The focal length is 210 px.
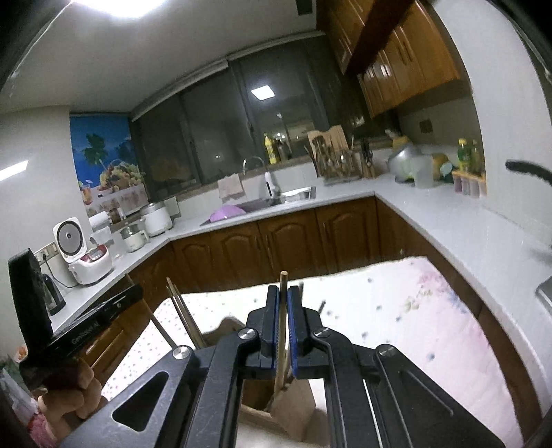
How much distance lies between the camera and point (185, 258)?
4.801ft

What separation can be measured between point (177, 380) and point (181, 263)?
160.8cm

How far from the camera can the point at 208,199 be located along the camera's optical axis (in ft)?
6.118

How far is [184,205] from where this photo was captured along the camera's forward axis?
1926 mm

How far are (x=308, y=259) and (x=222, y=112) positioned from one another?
1.562m

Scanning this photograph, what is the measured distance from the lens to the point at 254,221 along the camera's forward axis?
127.2 centimetres

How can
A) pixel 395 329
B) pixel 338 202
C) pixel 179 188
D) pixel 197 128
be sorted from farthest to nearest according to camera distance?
1. pixel 179 188
2. pixel 197 128
3. pixel 338 202
4. pixel 395 329

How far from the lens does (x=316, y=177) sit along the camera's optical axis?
1.619 m

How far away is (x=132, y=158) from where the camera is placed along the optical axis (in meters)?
1.826

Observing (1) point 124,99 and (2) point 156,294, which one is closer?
(2) point 156,294

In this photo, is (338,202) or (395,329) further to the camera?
(338,202)

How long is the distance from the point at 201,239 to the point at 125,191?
3.952 ft

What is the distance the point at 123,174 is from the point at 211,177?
996 mm

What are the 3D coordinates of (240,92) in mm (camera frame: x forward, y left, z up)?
(1621, 366, 1336)

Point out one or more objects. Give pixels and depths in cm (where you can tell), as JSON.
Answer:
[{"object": "thin wooden stick", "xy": [284, 286]}, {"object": "wooden holder", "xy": [293, 403], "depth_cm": 16.7}]

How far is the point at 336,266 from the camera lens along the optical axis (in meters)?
1.299

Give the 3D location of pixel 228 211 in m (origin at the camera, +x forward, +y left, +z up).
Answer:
(1.529, 0.379, 0.190)

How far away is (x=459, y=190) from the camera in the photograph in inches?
26.21
